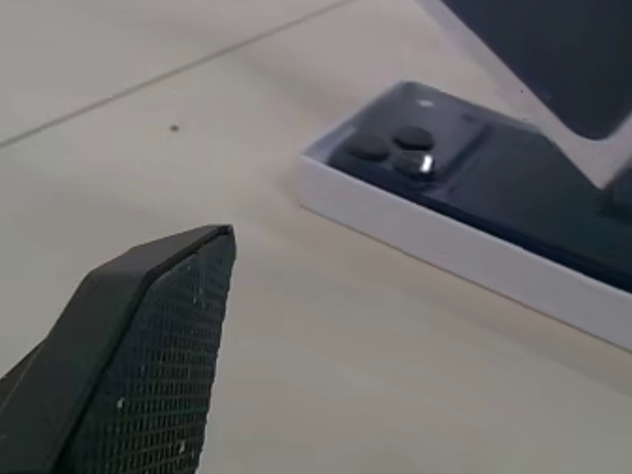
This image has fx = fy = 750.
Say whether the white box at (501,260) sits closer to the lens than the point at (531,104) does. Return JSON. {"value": false}
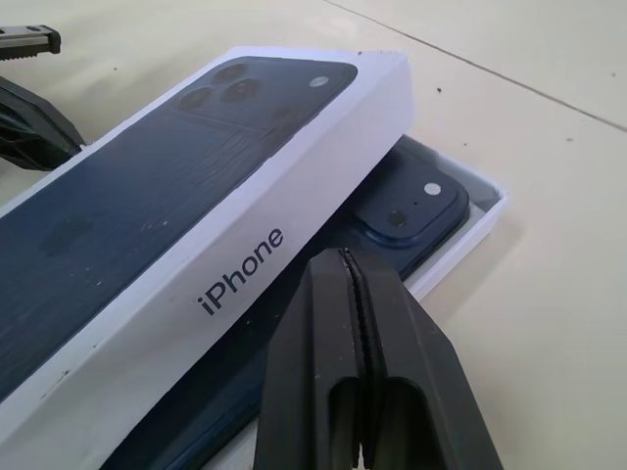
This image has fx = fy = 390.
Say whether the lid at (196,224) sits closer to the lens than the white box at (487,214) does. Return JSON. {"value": true}
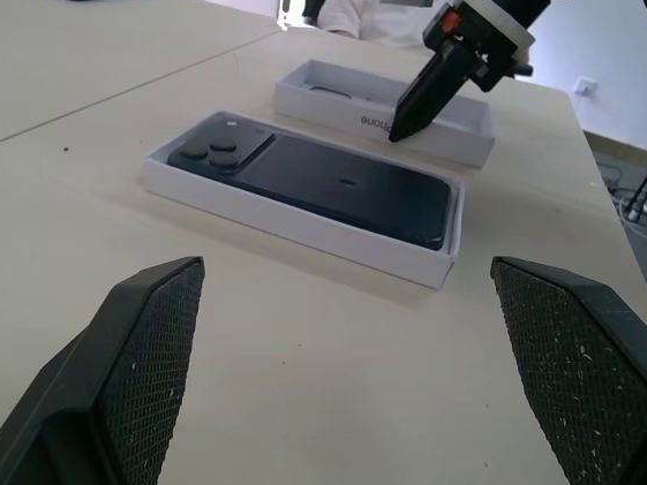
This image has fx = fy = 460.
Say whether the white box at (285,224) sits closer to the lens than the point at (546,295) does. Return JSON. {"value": false}
